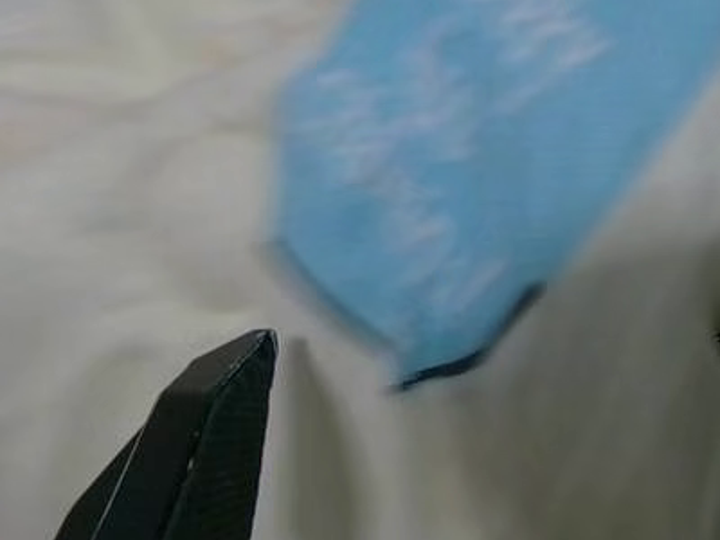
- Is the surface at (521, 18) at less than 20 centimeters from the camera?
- Yes.
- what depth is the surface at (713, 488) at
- 9 centimeters or so.
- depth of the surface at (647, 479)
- Around 9 centimeters.
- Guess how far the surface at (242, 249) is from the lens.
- Looks like 13 centimeters.
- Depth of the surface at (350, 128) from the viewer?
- Maybe 12 centimeters.
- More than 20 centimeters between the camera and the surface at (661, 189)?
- No.
